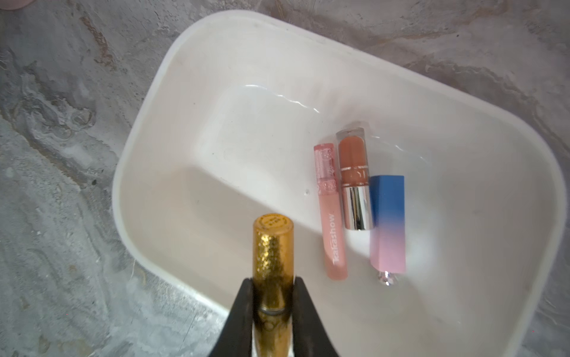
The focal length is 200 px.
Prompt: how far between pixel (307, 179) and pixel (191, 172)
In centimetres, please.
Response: 11.1

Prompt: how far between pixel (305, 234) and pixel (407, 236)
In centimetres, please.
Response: 8.6

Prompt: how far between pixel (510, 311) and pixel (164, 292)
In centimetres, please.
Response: 25.1

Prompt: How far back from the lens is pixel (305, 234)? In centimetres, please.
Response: 17.9

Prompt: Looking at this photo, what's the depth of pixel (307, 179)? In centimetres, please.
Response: 18.1

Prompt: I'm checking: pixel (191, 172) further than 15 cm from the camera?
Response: yes

